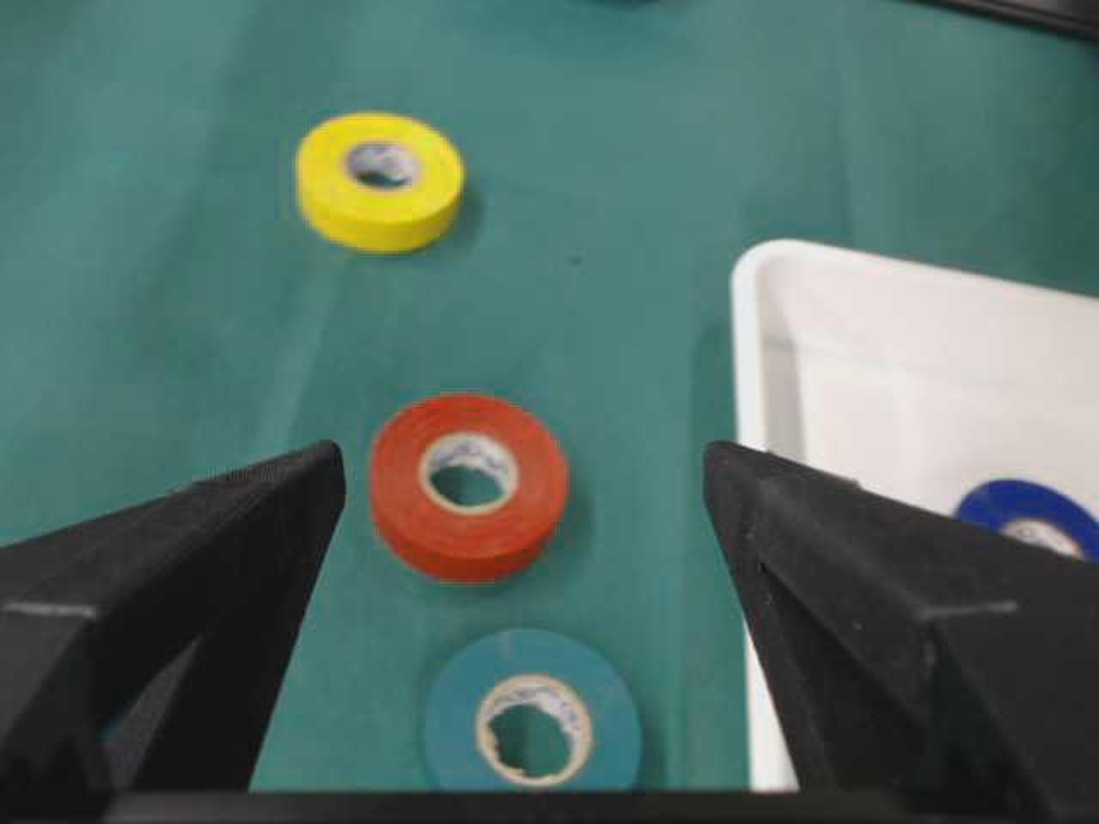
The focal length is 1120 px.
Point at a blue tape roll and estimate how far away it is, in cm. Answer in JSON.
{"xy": [546, 670], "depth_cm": 36.4}
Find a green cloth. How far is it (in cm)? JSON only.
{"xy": [189, 335], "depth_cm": 43.1}
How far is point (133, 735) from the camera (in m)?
0.12
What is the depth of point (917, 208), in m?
0.56
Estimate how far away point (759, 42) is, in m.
0.62
